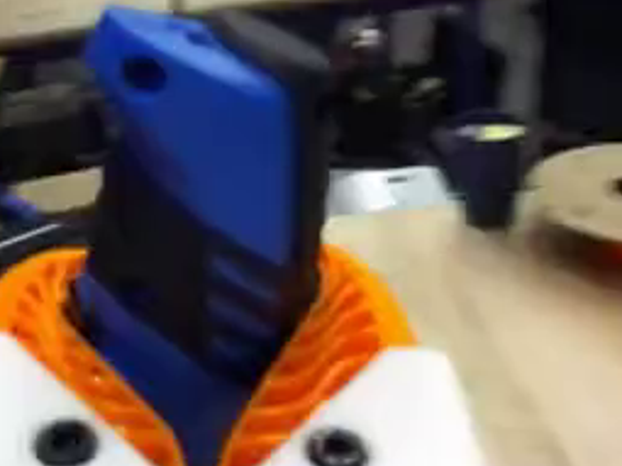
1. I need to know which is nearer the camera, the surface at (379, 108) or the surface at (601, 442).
surface at (601, 442)
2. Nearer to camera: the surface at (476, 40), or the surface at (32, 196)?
surface at (32, 196)
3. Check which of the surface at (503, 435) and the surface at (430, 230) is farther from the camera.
surface at (430, 230)
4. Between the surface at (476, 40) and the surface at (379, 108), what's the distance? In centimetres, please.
43.2
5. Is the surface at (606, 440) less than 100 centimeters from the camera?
Yes
